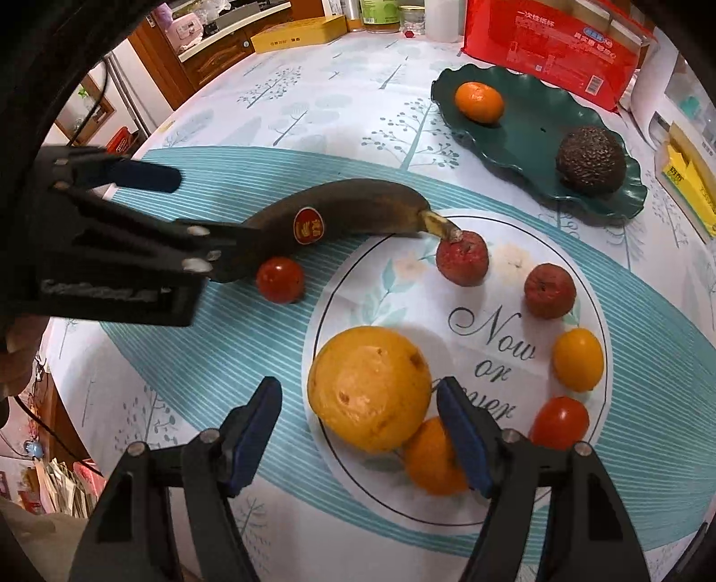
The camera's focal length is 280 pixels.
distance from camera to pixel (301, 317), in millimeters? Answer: That's 159 mm.
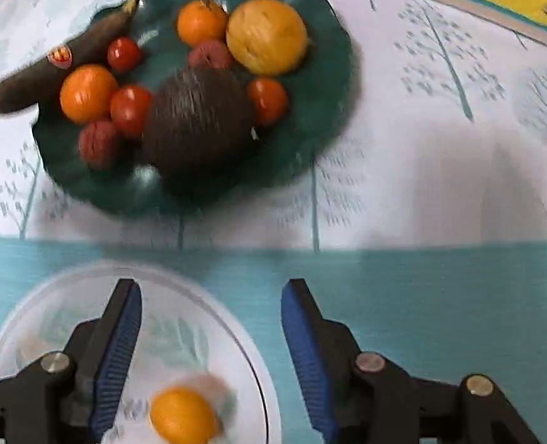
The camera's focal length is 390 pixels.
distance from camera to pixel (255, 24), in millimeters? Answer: That's 220 mm.
